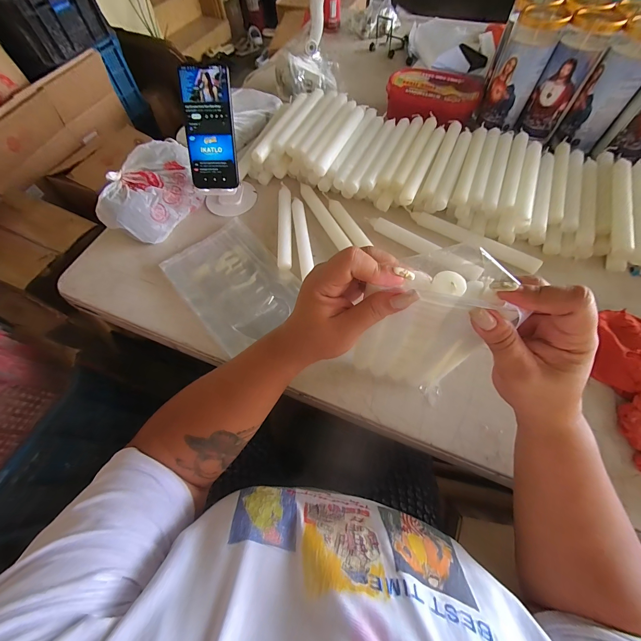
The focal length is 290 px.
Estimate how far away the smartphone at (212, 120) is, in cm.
44.4
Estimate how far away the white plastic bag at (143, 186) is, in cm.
49.4
